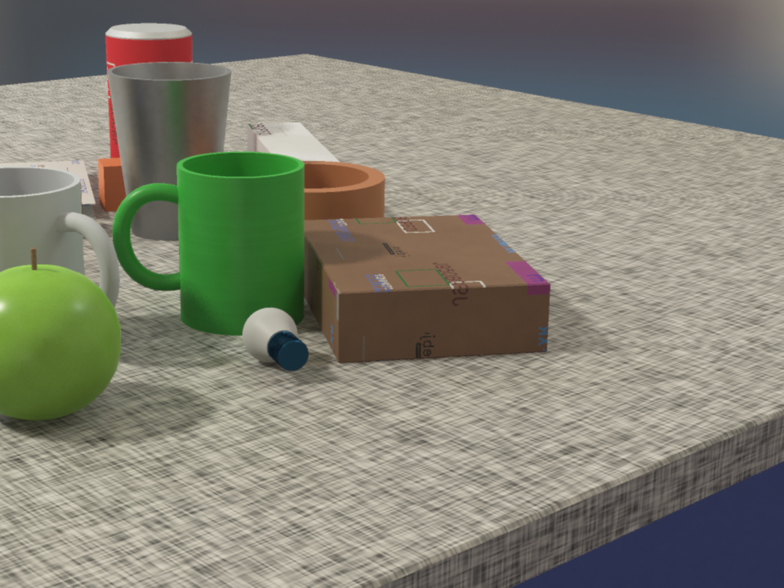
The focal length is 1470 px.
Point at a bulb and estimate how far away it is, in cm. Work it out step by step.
Location: (274, 339)
Edge pixels: (251, 354), (296, 330)
Size in the image = sqrt((296 - 251)^2 + (354 - 330)^2) = 51 px
Actual size ≈ 2.8 cm
Distance = focal length * actual size / size in the image = 1470 * 2.8 / 51 = 80.7 cm
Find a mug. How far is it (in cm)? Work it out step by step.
Location: (227, 238)
Edge pixels: (208, 153), (208, 332)
Size in the image = 332 - 153 = 179 px
Actual size ≈ 10.6 cm
Distance = focal length * actual size / size in the image = 1470 * 10.6 / 179 = 87.1 cm
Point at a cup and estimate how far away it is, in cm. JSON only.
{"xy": [166, 129], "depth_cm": 97.2}
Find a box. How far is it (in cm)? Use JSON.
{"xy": [421, 289], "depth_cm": 77.1}
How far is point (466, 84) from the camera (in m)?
1.68
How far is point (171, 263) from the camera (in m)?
0.95
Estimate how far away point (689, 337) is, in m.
0.82
